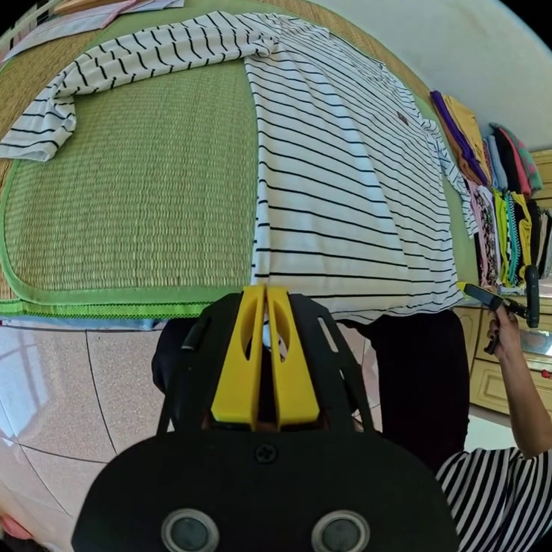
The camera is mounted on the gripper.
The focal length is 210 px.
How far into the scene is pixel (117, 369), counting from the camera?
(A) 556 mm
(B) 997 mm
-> (A) 556 mm
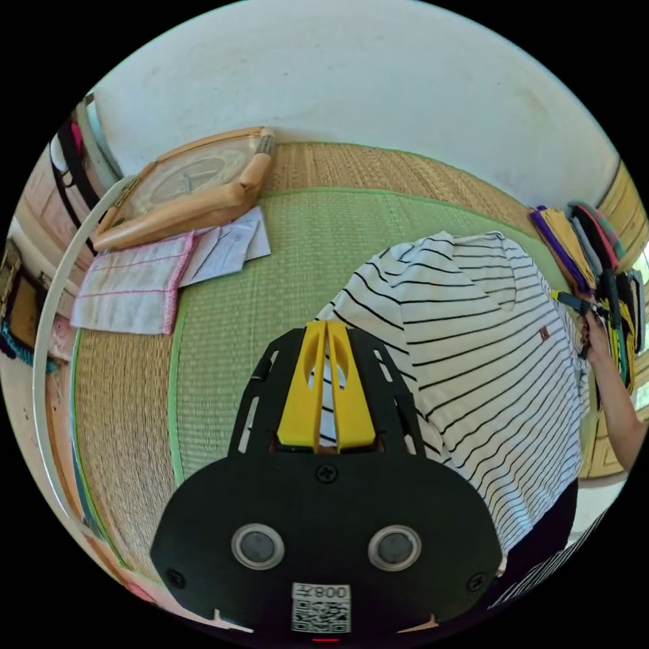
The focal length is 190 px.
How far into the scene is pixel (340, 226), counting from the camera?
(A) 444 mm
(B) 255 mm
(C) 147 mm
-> (B) 255 mm
